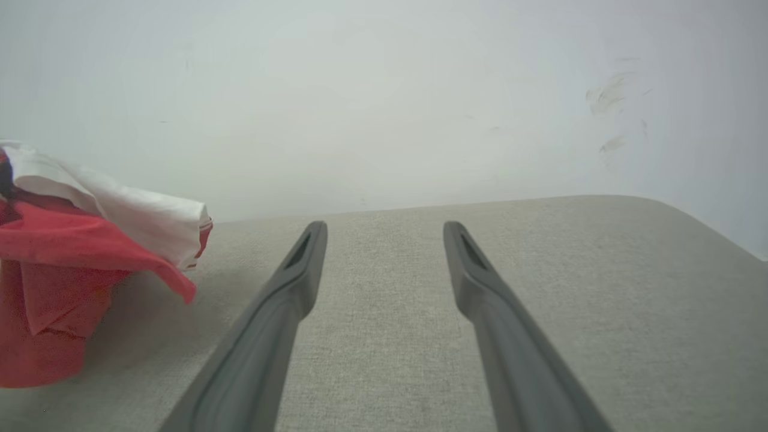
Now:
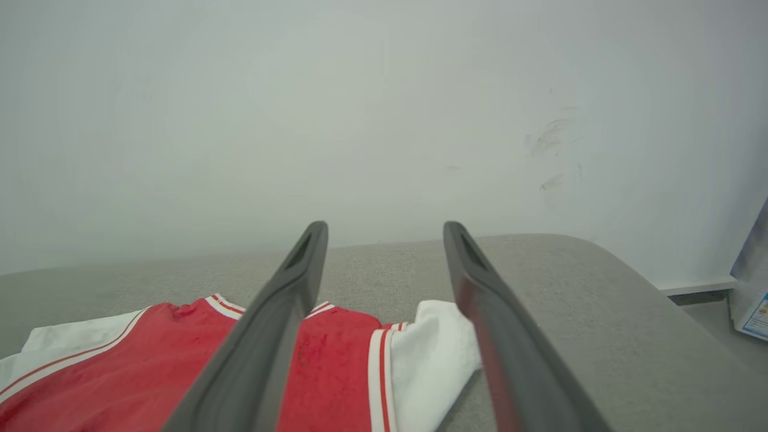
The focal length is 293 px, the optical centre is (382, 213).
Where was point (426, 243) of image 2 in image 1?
[475, 205]
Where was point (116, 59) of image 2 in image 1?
[169, 25]
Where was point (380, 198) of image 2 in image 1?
[427, 161]
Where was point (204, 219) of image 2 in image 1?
[254, 185]
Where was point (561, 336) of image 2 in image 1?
[641, 286]
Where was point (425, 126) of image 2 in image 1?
[477, 82]
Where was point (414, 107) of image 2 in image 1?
[466, 62]
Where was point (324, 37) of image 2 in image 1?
out of view
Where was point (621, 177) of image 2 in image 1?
[691, 137]
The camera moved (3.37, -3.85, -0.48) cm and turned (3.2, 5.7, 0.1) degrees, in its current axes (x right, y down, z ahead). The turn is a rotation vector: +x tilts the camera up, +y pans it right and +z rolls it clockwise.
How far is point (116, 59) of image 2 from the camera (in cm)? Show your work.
In image 1: (169, 25)
Lens distortion: too large to triangulate
Depth by eye ≈ 48.3 cm
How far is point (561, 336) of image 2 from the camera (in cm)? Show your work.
In image 1: (641, 286)
Lens distortion: too large to triangulate
Depth by eye ≈ 27.5 cm
